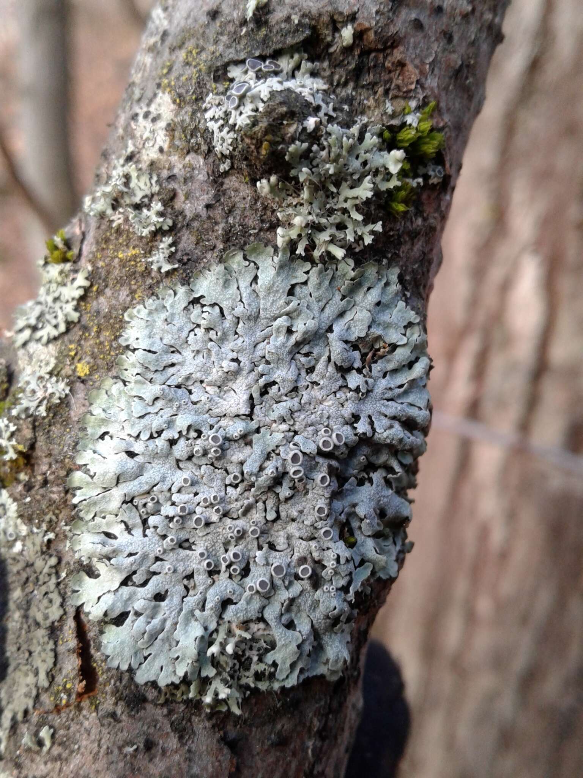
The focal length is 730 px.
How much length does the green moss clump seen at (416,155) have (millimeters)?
13 mm
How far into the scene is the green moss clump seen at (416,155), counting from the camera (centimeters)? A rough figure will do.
8 cm
